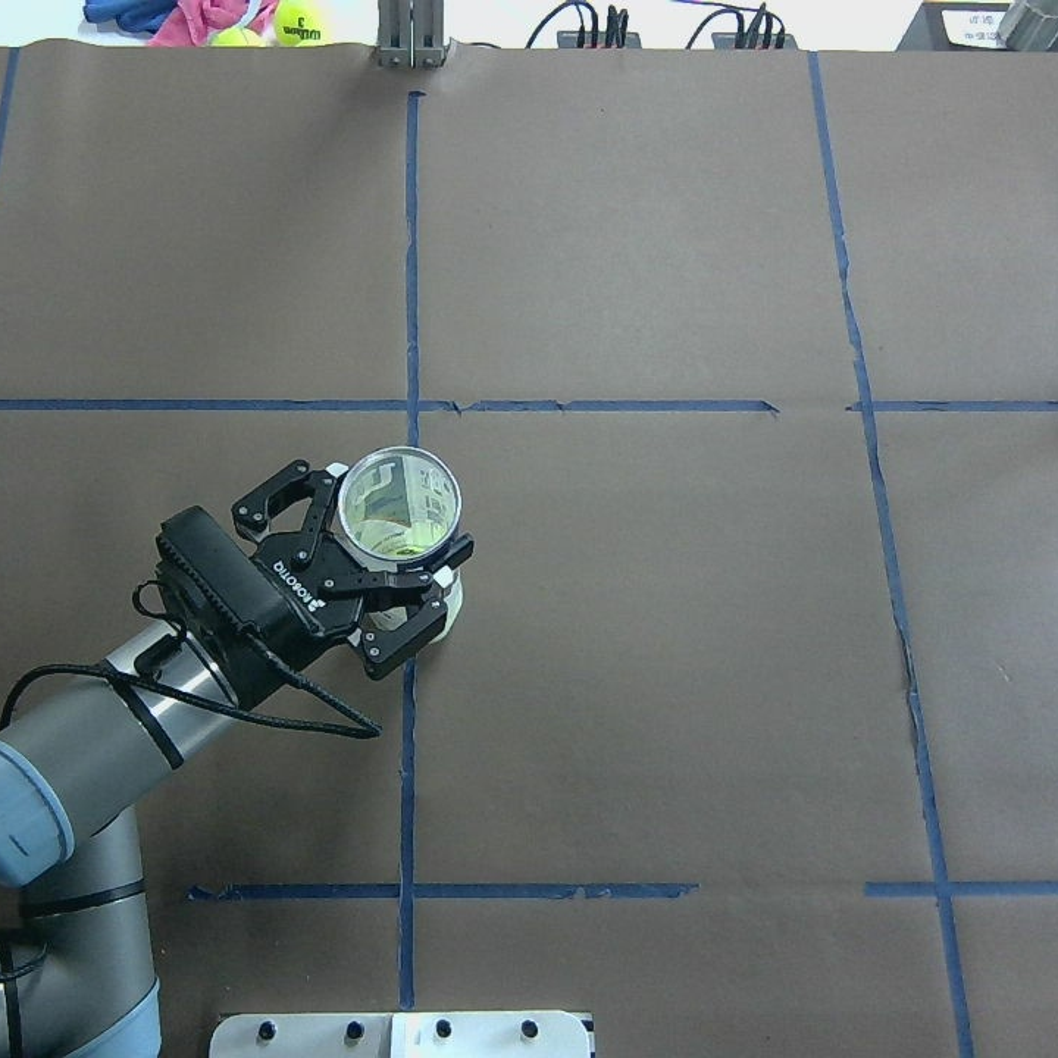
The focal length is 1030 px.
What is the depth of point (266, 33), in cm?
115.4
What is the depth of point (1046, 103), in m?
1.023
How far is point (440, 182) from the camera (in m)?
0.981
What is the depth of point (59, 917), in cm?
60.7
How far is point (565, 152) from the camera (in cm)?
99.6
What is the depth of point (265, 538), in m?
0.634
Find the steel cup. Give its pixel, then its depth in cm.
(1027, 25), 107.9 cm
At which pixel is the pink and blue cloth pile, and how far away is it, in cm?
(166, 22), 116.5 cm
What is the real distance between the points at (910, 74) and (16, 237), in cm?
89.1
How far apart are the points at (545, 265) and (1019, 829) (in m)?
0.606
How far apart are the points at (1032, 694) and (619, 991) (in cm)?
40.5
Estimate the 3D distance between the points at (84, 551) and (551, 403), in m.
0.416
